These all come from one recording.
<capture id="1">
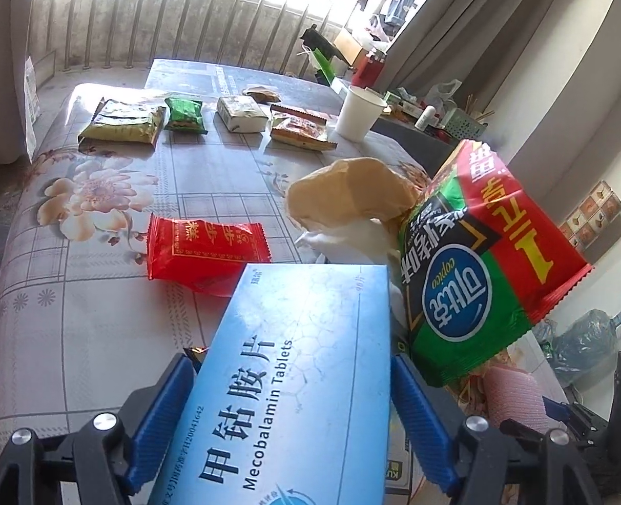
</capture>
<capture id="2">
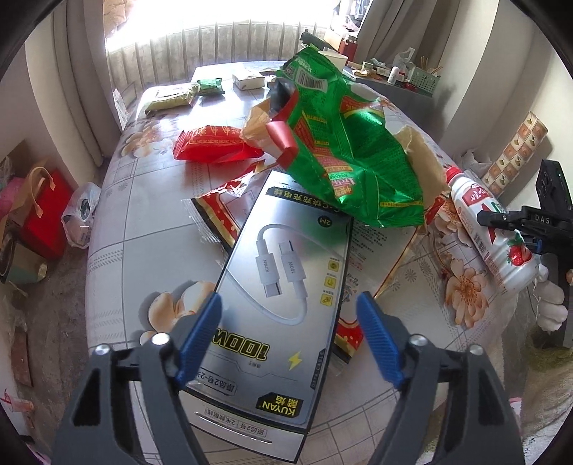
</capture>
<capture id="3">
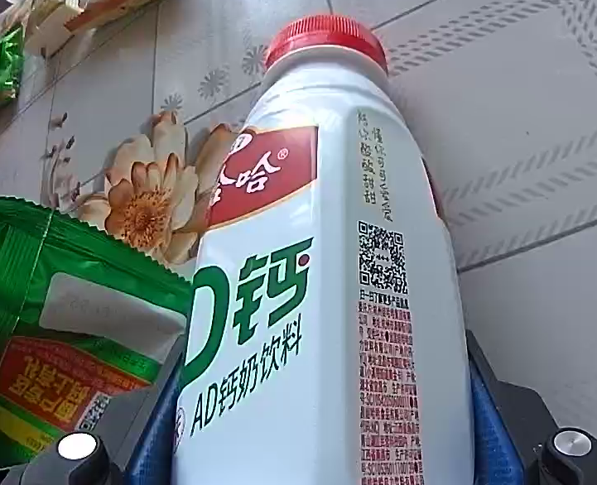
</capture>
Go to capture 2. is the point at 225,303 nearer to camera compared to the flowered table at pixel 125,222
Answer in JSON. {"estimate": true}
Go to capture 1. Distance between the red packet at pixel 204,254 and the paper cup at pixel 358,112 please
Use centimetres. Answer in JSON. {"estimate_cm": 39.0}
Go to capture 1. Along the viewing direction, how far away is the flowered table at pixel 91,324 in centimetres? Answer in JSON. {"estimate_cm": 17.2}
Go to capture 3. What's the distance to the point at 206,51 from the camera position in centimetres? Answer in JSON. {"estimate_cm": 18.9}
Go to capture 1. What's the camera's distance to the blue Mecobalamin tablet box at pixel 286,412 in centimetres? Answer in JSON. {"estimate_cm": 9.0}
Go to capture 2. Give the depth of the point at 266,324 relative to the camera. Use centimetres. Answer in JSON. {"estimate_cm": 12.0}
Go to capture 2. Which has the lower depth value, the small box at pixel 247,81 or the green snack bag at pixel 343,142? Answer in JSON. {"estimate": "green snack bag"}
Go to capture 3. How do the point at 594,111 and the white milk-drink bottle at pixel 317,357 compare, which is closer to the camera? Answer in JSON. {"estimate": "white milk-drink bottle at pixel 317,357"}
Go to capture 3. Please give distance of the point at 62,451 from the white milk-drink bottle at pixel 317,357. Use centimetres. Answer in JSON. {"estimate_cm": 4.5}
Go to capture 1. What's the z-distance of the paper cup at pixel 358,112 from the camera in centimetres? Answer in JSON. {"estimate_cm": 48.8}
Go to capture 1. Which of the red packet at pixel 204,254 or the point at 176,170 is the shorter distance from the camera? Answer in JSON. {"estimate": "red packet at pixel 204,254"}
